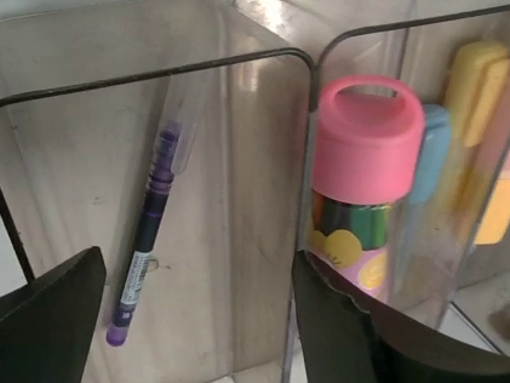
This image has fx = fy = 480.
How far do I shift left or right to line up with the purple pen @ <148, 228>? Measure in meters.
0.021 meters to the left
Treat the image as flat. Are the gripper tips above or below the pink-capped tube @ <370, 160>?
below
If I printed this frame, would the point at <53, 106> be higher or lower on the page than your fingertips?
higher
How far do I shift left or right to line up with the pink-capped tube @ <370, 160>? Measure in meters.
0.059 meters to the right
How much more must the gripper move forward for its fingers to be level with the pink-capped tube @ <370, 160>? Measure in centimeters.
~3.3 centimeters
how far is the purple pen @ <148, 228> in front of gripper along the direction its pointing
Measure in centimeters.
~2.9 centimeters
